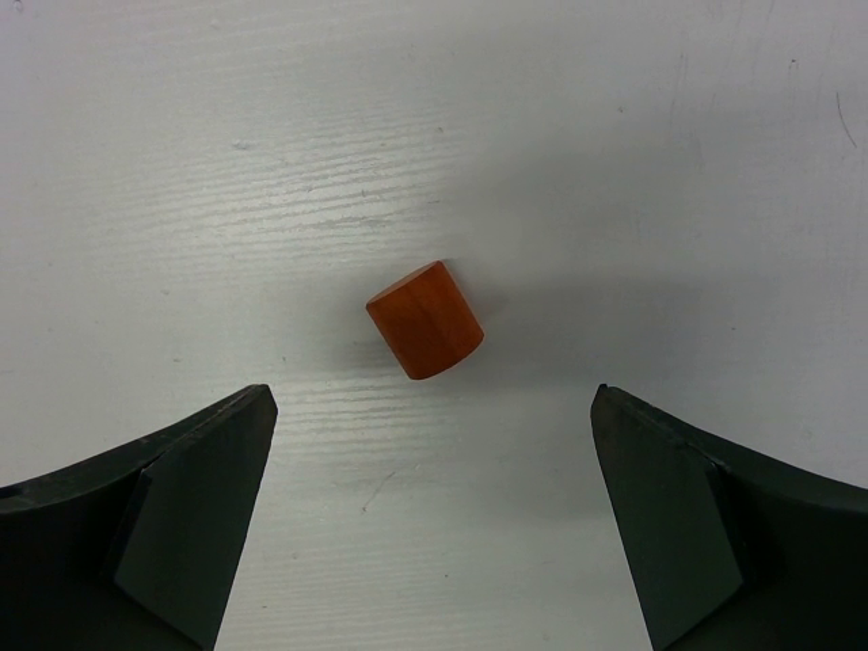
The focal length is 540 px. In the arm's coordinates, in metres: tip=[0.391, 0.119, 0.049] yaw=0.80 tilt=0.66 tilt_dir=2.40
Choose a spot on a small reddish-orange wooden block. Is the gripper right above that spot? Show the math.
Small reddish-orange wooden block: at (425, 322)
Spot straight below the gripper: (432, 376)
Offset right in the picture ≈ -0.002 m
Offset up in the picture ≈ 0.018 m
Picture right, in the arm's axes = (cos(yaw), sin(yaw)) = (cos(0.80), sin(0.80)) = (0.697, 0.717)
Picture up, in the arm's axes = (-sin(yaw), cos(yaw)) = (-0.717, 0.697)
Move = offset right * picture right + offset up * picture up = -0.002 * (0.697, 0.717) + 0.018 * (-0.717, 0.697) = (-0.014, 0.011) m
Goal = tip + move = (0.391, 0.119) + (-0.014, 0.011) = (0.377, 0.130) m
Length of the move = sqrt((-0.014)^2 + 0.011^2) = 0.018 m
Lined up (within 0.02 m)? 0.018 < 0.02, so yes
